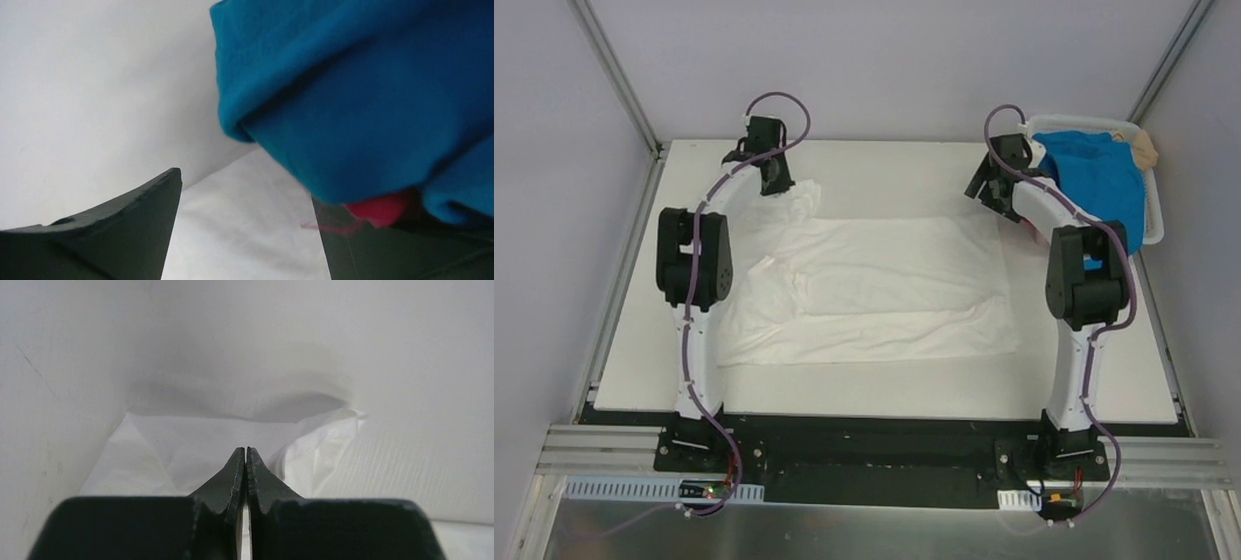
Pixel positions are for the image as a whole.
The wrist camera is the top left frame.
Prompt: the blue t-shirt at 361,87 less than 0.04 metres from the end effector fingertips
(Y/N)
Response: N

